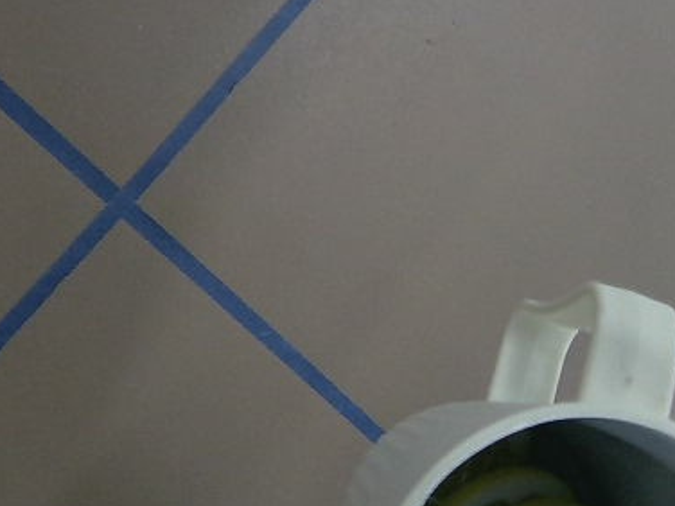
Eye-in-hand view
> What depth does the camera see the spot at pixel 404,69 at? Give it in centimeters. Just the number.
47.1
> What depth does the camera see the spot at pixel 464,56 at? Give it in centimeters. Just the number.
48.9
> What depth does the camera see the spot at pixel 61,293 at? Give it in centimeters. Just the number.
39.5
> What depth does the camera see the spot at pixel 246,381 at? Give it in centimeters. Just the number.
45.5
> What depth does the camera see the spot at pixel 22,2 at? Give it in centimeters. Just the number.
36.1
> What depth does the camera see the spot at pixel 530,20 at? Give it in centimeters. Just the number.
51.0
